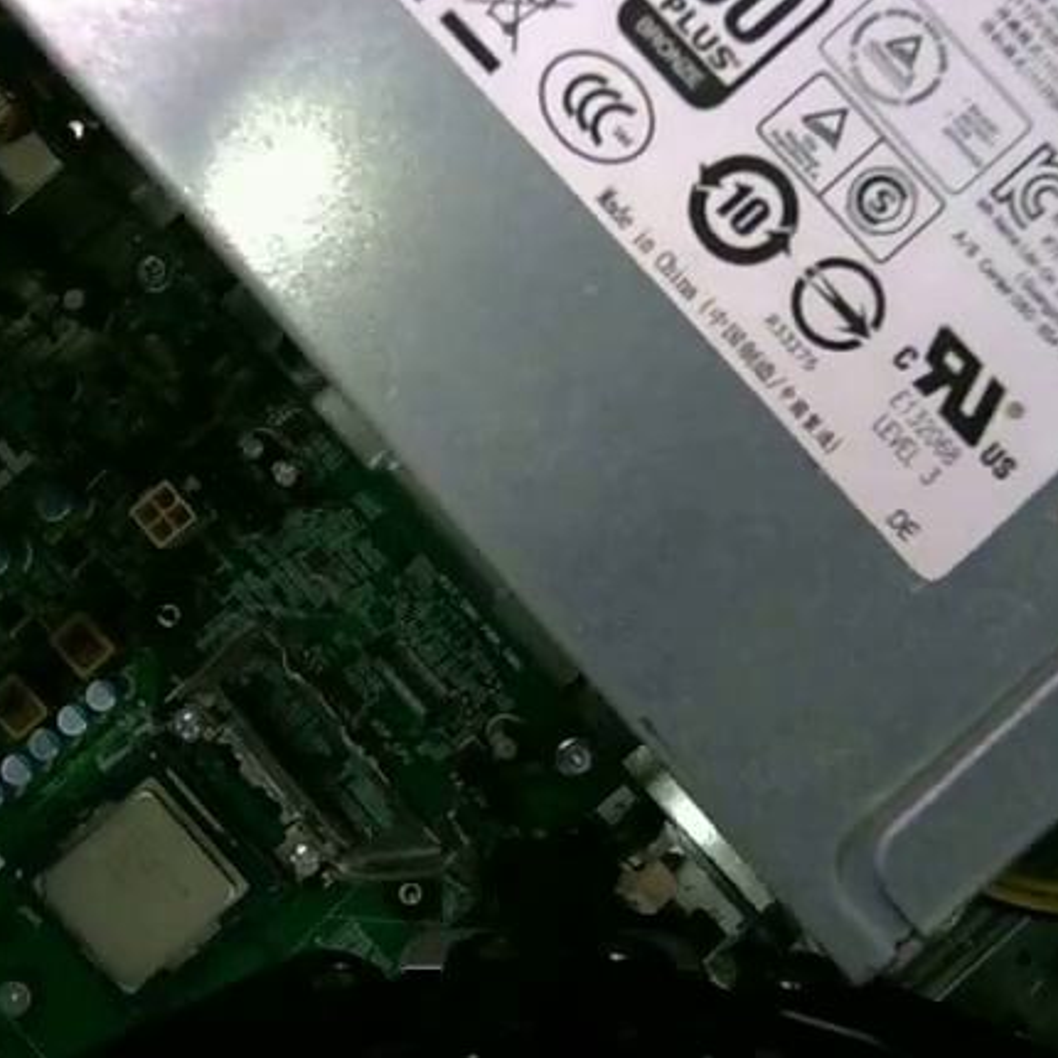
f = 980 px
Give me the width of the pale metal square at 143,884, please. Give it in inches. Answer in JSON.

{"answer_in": 1.3}

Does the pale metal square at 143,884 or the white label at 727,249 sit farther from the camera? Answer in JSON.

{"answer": "pale metal square"}

